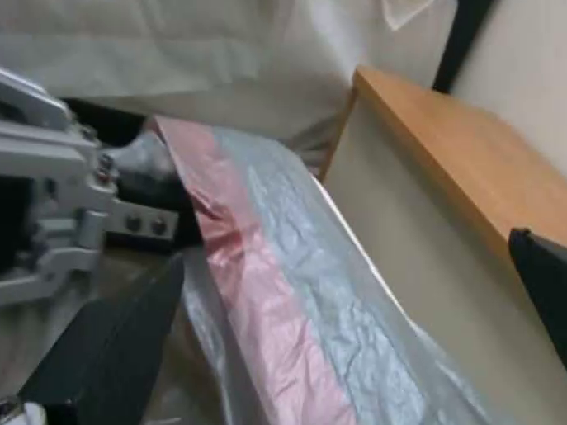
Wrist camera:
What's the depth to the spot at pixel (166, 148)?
Roughly 6.4 in.
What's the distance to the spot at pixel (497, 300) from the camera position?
Somewhere near 12.4 in.
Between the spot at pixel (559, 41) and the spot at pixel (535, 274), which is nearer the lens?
The nearer one is the spot at pixel (535, 274).
